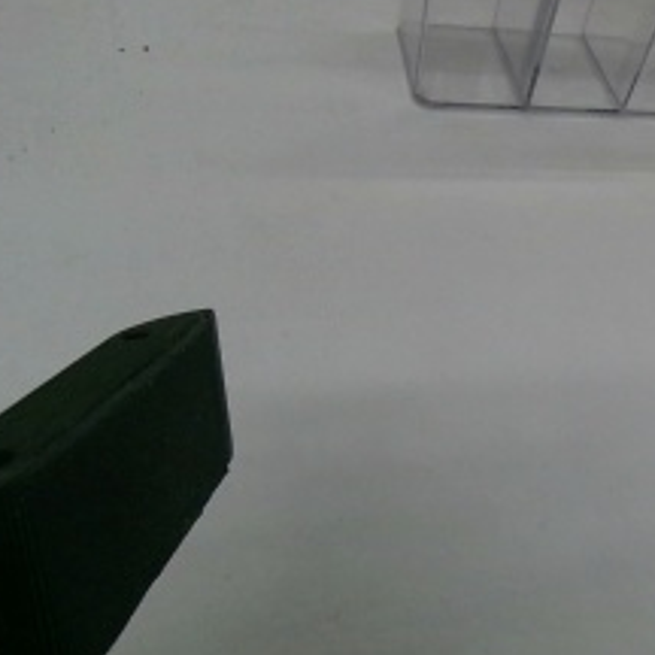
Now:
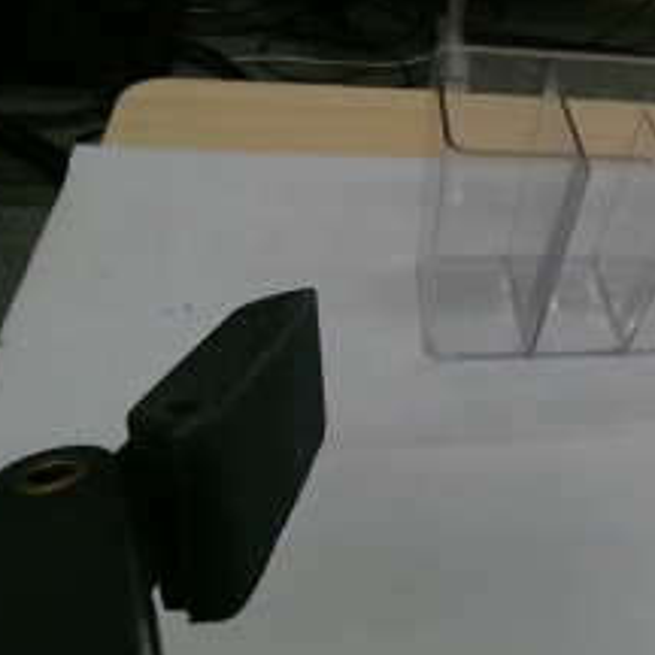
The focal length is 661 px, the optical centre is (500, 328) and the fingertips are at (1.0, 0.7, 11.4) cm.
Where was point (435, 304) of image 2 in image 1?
[422, 61]
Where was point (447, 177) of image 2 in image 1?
out of view
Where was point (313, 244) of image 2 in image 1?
[285, 3]
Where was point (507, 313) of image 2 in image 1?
[498, 73]
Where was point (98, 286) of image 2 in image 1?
[36, 23]
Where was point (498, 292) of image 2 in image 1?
[487, 55]
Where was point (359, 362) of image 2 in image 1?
[345, 107]
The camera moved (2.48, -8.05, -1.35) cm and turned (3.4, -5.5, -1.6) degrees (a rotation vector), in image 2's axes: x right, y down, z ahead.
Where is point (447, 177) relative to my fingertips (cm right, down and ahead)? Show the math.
In image 1: out of view, so can't triangulate
Estimated depth ≈ 20.4 cm
Right of the camera = (x - centre x) * depth / focal length = (447 - 500) * 20.4 / 661 = -1.6 cm
Down from the camera = (y - centre y) * depth / focal length = (177 - 328) * 20.4 / 661 = -4.7 cm
From the fingertips = (right, down, depth) - fingertips = (-1.6, -4.7, 20.4) - (1.0, 0.7, 11.4) = (-2.6, -5.4, 9.0) cm
If I closed now, would that point be between the fingertips? no
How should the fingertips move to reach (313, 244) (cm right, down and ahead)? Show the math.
In image 1: (285, 3)
Lens distortion: small
Without the rotation = (285, 3) rotated by (-3.4, 5.5, 1.6) degrees = (366, 53)
Shift in y = 53 - 244 = -191 px
Pixels from centre = 53 - 328 = -275 px
Depth = (focal length * move down - pixels from centre * move ahead) / shift = (661 * (-8.05) - (-275) * (-1.35)) / (-191) = (-5321.05 - 371.25) / (-191) = -5692.3 / (-191) = 29.8 cm
Right of the camera = (x - centre x) * depth / focal length = (313 - 500) * 29.8 / 661 = -8.4 cm
Down from the camera = (y - centre y) * depth / focal length = (244 - 328) * 29.8 / 661 = -3.8 cm
From the fingertips = (right, down, depth) - fingertips = (-8.4, -3.8, 29.8) - (1.0, 0.7, 11.4) = (-9.4, -4.5, 18.4) cm
If I closed now, would that point be between the fingertips? no
